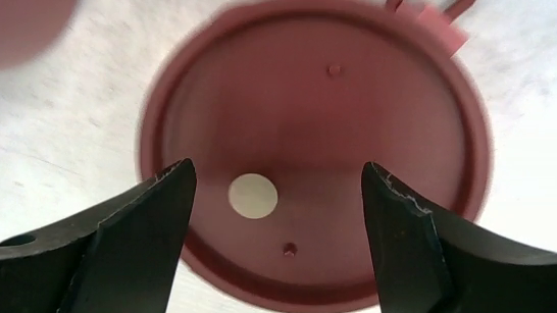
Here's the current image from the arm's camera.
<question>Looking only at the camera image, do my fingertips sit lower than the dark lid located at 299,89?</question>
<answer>yes</answer>
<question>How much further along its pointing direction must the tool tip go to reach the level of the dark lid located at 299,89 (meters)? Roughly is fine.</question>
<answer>around 0.03m</answer>
